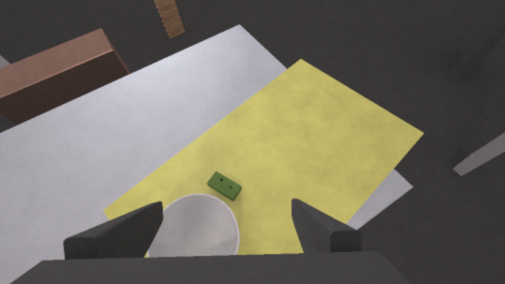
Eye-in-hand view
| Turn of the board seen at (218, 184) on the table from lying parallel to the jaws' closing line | 34° |
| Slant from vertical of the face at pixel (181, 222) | 42° |
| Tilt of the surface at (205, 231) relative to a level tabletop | 1° |
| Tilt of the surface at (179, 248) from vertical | 52° |
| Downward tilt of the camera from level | 59° |
